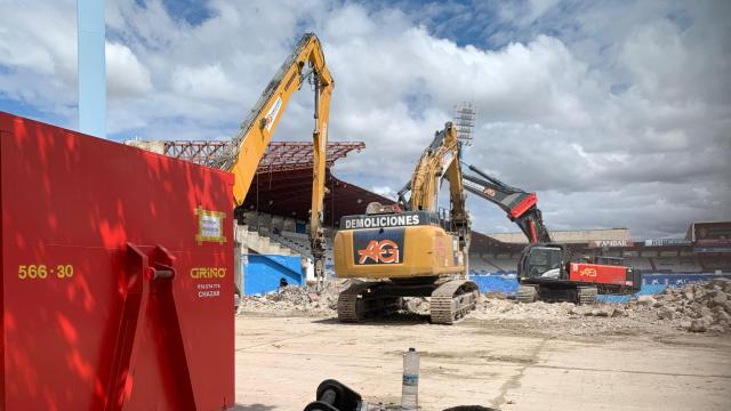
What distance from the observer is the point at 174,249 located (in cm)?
412

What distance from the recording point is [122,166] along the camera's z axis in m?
3.77

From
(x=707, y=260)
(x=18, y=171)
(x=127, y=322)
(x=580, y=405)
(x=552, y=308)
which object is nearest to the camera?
(x=18, y=171)

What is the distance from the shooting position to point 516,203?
26.8m

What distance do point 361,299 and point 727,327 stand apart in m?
9.00

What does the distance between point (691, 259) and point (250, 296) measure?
56.4 m

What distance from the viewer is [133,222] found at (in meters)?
3.80

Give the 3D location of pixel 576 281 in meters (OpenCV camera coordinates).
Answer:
(7.66, 2.76, 22.78)

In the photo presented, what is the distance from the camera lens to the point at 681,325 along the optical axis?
15.1m

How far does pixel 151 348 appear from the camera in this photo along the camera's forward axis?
12.8 ft

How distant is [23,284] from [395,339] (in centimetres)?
1093

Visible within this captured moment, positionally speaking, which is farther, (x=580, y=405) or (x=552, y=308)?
(x=552, y=308)

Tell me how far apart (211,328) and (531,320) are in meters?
14.3

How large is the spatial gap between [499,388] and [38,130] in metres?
6.49

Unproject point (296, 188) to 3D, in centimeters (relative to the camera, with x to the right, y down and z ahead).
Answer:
(-551, -132, 4997)

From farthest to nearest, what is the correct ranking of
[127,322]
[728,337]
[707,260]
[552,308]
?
[707,260]
[552,308]
[728,337]
[127,322]

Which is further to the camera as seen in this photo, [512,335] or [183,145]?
[183,145]

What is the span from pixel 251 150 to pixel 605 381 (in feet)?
37.4

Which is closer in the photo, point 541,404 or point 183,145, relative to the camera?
point 541,404

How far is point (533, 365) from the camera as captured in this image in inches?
387

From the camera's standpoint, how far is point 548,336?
14062 mm

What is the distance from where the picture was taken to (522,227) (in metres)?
27.3

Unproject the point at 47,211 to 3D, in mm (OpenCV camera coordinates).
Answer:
(-1650, 33, 3250)
